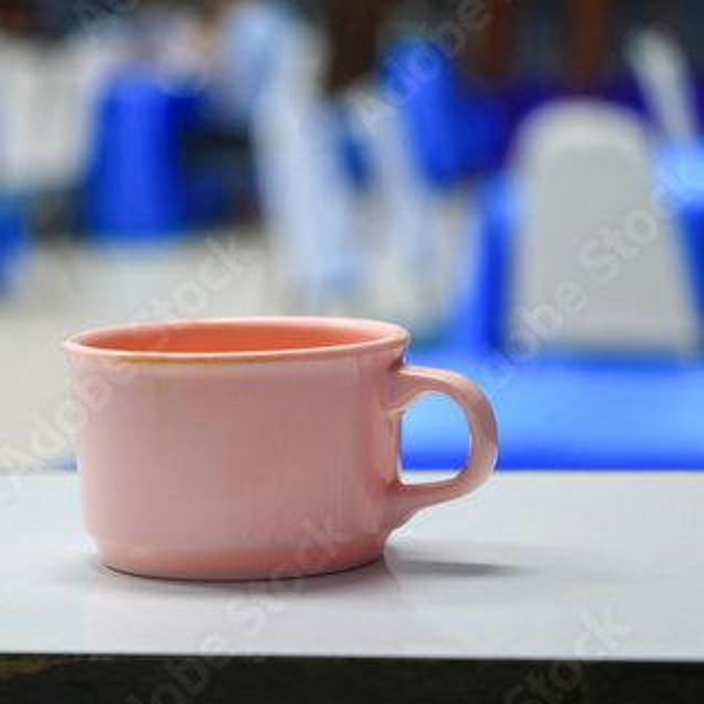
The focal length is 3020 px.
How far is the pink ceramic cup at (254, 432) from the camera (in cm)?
93.0
